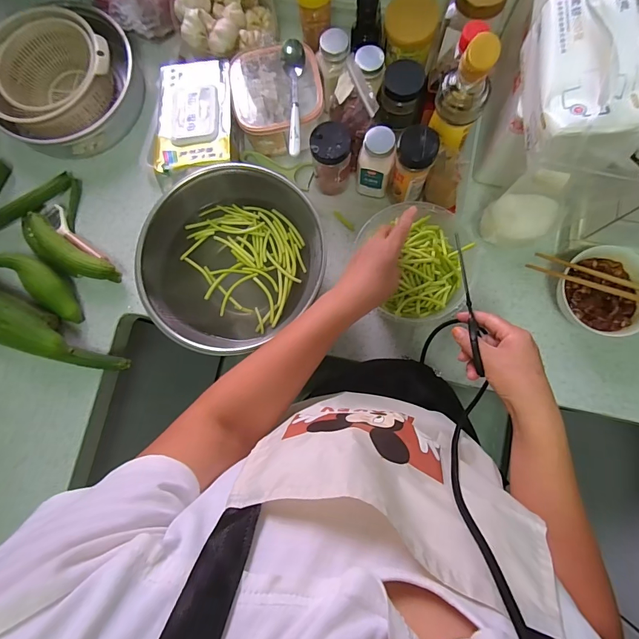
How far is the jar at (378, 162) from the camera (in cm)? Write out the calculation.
Opposite edges: (385, 126), (365, 196)
Physical size across the view ~ 11.0 cm
Apparent size = sqrt((385 - 365)**2 + (196 - 126)**2) = 73 px
Focal length ~ 380 px
Distance = focal length * physical size / apparent size = 380 * 11.0 / 73 = 57.3 cm
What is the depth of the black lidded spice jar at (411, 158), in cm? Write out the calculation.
Opposite edges: (421, 124), (406, 201)
Physical size across the view ~ 11.5 cm
Apparent size = sqrt((421 - 406)**2 + (201 - 124)**2) = 78 px
Distance = focal length * physical size / apparent size = 380 * 11.5 / 78 = 56.0 cm
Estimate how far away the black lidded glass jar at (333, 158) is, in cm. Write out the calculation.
Opposite edges: (330, 121), (330, 195)
Physical size across the view ~ 11.6 cm
Apparent size = 195 - 121 = 74 px
Distance = focal length * physical size / apparent size = 380 * 11.6 / 74 = 59.6 cm
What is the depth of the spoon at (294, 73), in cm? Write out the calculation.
Opposite edges: (293, 39), (293, 157)
Physical size across the view ~ 17.3 cm
Apparent size = 157 - 39 = 118 px
Distance = focal length * physical size / apparent size = 380 * 17.3 / 118 = 55.7 cm
